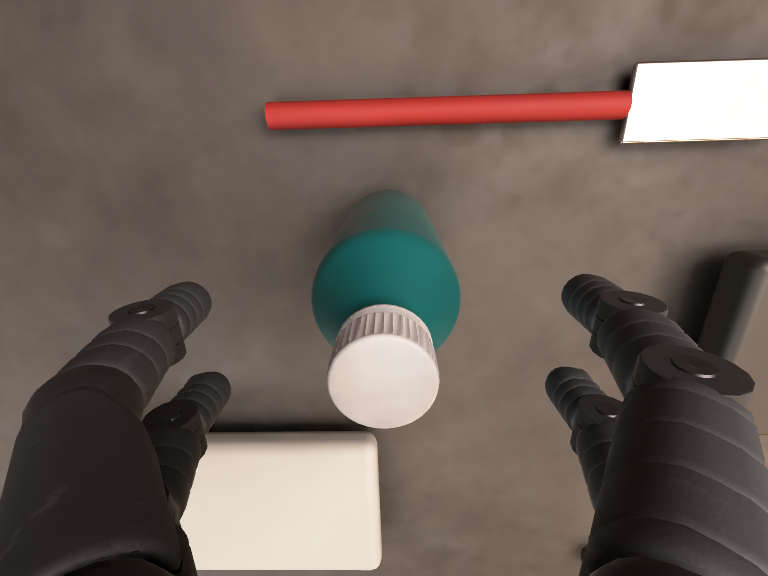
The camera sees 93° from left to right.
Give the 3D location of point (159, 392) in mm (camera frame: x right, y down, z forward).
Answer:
(-196, 91, 321)

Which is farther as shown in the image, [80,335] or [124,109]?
[80,335]

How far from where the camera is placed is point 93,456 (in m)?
0.052

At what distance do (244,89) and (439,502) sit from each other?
390 mm

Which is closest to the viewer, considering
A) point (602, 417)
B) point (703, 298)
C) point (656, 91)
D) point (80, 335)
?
point (602, 417)

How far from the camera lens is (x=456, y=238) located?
26.6 centimetres

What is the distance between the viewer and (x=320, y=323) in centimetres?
14.0

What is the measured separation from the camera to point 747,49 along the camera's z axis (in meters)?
0.221

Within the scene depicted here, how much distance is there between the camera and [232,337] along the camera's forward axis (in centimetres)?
29.9

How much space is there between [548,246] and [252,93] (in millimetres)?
226

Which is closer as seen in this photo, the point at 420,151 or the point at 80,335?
the point at 420,151

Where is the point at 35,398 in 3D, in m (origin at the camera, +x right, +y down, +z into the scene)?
(-0.064, 0.020, 0.068)

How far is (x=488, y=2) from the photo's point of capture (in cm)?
21.4

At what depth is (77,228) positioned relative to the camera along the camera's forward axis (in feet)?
0.880

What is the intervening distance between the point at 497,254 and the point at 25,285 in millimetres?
363

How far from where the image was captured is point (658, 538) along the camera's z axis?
0.041 metres

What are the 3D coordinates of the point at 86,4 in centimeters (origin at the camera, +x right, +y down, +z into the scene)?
(-17.7, -16.8, 21.8)

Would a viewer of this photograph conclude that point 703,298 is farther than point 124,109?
Yes

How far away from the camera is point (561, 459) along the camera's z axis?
34.1cm

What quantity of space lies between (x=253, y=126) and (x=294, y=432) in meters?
0.239

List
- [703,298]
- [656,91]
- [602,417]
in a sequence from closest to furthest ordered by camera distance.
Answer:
1. [602,417]
2. [656,91]
3. [703,298]

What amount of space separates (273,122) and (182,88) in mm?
65

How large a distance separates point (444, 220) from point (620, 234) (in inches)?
4.99
